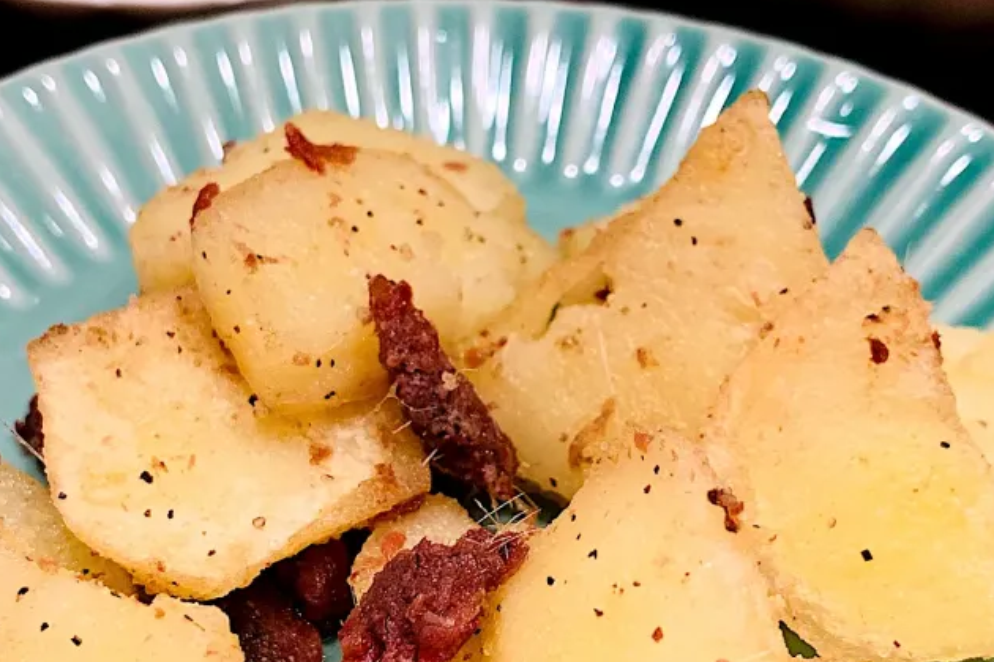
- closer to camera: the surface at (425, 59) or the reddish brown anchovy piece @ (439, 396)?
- the reddish brown anchovy piece @ (439, 396)
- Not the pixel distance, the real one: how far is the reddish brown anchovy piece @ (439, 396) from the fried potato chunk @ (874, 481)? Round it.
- approximately 4cm
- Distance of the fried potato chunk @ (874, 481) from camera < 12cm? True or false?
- false
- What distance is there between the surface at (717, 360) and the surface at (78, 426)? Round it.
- approximately 7cm
